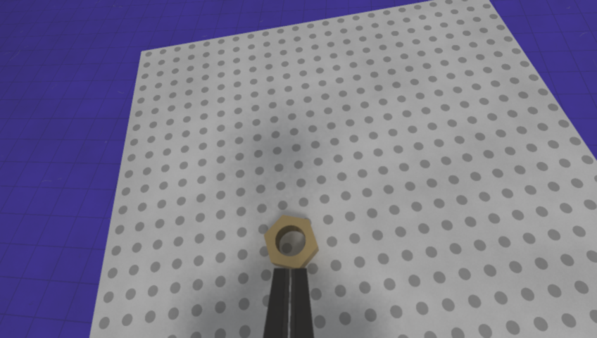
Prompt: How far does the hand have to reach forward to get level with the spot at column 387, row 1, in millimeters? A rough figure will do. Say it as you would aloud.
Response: two hundred fifty-two millimetres

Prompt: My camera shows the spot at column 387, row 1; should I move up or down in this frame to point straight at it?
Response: up

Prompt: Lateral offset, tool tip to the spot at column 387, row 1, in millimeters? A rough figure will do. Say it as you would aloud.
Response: one hundred two millimetres to the right

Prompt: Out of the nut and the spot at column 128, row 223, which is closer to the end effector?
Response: the nut

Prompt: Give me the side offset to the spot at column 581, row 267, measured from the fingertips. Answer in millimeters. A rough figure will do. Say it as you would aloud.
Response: one hundred eighty-one millimetres to the right

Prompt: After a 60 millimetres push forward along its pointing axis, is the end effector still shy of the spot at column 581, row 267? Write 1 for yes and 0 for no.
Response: 0

